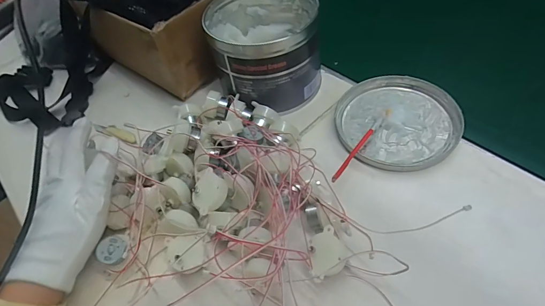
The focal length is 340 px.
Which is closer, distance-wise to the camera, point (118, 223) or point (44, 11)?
point (118, 223)

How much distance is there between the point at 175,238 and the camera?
303 millimetres

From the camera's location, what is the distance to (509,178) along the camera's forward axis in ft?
1.06

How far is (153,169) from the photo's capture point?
0.34 meters

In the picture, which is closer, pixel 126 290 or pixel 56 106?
pixel 126 290

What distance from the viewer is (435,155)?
0.35 m

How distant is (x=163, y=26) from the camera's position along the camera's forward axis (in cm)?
37.0

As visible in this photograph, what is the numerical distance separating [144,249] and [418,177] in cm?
27.2

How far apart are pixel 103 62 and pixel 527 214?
57.3 cm

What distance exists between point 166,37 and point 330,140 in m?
0.21

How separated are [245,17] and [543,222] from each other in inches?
15.24

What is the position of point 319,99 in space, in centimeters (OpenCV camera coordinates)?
(5.8, -6.7, 42.2)

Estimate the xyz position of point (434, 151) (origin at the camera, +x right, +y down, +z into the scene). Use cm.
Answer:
(16.7, -0.1, 35.3)

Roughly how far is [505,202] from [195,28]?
368 mm

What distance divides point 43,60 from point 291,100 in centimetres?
39.8

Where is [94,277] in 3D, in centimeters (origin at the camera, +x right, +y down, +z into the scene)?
(-15.7, 11.0, 30.1)

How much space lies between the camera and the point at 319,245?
0.28 m

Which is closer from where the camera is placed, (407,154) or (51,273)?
(51,273)

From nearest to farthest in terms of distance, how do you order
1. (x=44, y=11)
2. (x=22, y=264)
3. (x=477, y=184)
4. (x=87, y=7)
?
(x=22, y=264)
(x=477, y=184)
(x=87, y=7)
(x=44, y=11)

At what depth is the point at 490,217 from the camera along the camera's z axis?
301 millimetres

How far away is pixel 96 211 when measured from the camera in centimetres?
29.1

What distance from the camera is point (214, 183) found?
0.992ft

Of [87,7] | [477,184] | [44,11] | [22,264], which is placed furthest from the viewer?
[44,11]
